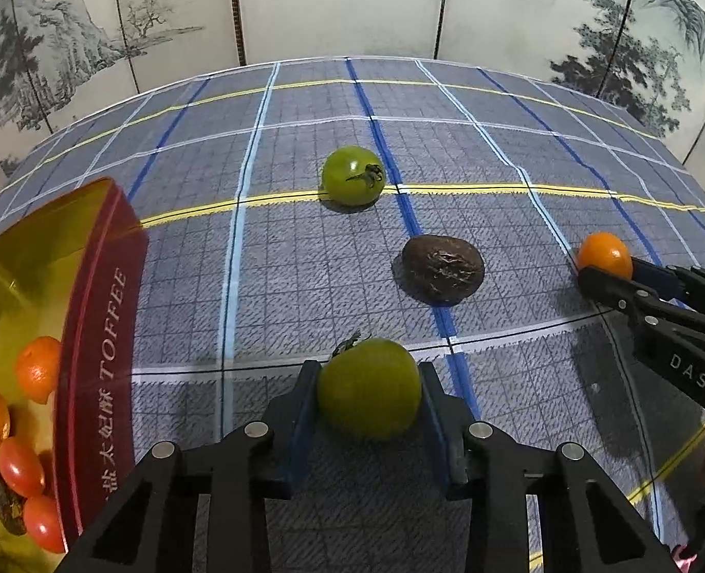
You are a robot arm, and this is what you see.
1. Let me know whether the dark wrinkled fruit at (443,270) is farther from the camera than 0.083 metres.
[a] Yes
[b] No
a
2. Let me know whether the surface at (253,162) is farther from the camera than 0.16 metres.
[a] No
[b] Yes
b
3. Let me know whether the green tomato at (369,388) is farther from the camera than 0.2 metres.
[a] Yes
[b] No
b
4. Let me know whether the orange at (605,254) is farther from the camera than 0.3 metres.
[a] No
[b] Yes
a
